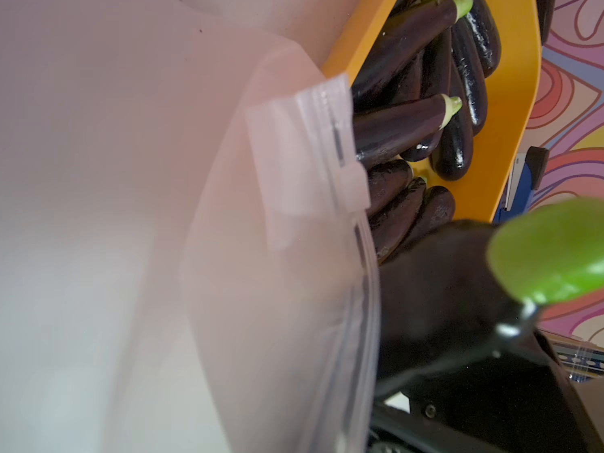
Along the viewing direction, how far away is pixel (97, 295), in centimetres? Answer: 14.1
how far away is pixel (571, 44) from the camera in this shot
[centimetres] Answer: 52.7
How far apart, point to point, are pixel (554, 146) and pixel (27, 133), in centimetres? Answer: 77.0
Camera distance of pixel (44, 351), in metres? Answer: 0.131
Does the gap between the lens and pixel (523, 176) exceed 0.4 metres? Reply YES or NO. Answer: YES.
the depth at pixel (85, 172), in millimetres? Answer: 135
